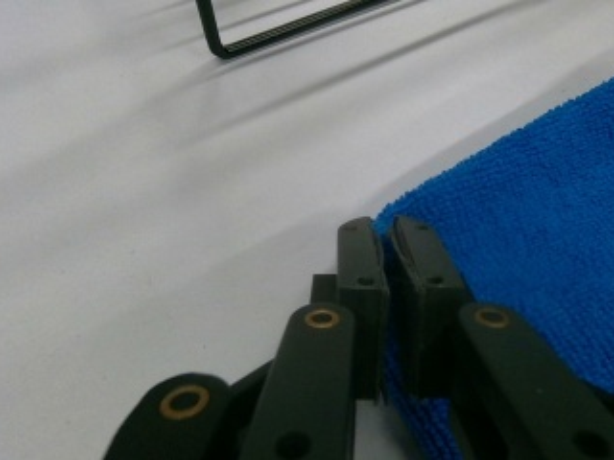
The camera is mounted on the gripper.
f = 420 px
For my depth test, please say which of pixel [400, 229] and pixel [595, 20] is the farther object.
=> pixel [595, 20]
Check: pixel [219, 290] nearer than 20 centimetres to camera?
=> yes
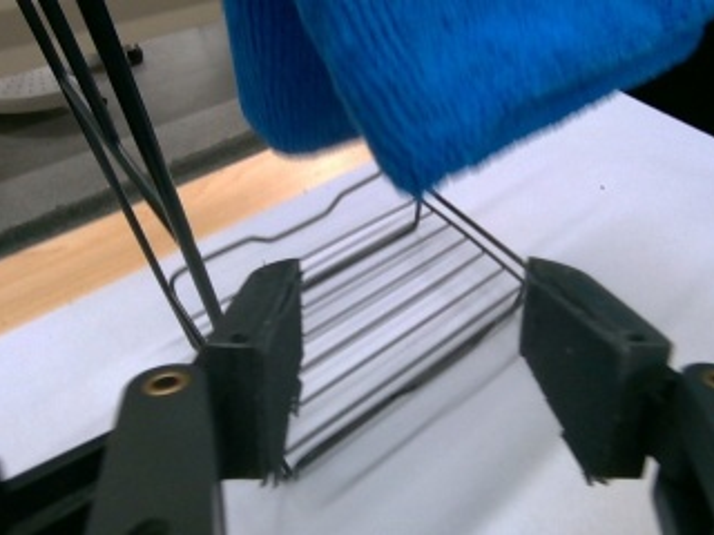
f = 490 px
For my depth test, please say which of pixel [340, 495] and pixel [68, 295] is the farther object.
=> pixel [68, 295]
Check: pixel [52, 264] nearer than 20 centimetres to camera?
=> no
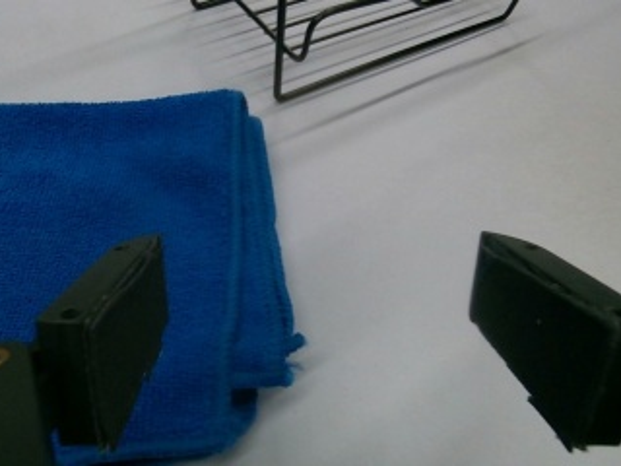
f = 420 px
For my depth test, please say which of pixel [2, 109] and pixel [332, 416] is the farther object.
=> pixel [2, 109]
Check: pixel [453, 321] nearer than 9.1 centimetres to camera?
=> no
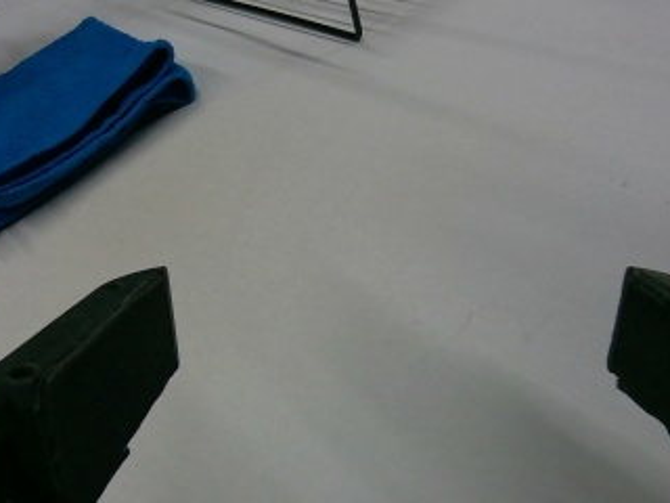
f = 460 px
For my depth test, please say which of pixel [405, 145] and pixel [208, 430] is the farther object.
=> pixel [405, 145]
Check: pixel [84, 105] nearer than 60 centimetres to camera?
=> yes
